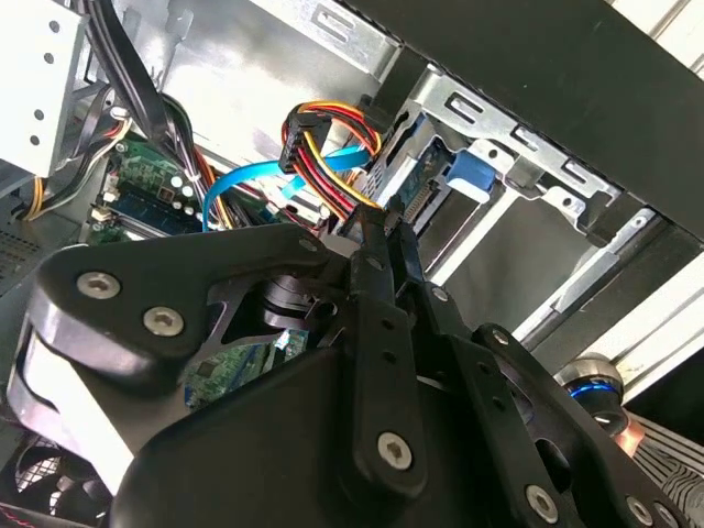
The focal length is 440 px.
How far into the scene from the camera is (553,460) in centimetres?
9.7

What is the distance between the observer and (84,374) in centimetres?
6.5

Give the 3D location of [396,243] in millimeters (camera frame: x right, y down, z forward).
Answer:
(15, -6, 145)

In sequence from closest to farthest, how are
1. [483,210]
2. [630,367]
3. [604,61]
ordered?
[604,61] < [483,210] < [630,367]

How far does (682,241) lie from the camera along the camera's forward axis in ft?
0.501

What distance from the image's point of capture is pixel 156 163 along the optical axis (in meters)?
0.307

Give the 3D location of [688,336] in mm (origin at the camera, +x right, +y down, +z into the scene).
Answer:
(317, 70, 405)

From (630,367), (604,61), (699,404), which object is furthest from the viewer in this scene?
(699,404)

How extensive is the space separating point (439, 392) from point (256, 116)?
264 mm

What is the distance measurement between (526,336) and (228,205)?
0.604ft

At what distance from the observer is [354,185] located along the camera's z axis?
24.2 cm

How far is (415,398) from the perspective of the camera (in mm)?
75

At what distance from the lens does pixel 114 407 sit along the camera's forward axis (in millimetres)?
63

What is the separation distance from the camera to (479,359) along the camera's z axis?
3.78 inches

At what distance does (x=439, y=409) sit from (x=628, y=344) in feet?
1.360

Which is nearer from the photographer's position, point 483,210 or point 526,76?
point 526,76

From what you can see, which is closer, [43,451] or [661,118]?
[661,118]

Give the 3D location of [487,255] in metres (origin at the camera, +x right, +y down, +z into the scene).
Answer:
(0.088, -0.004, 0.278)

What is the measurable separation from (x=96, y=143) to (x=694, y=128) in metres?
0.323

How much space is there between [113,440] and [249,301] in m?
0.048

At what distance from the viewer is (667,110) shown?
129 millimetres

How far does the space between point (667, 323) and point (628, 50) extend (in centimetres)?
37.0

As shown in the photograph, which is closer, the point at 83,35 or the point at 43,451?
the point at 83,35
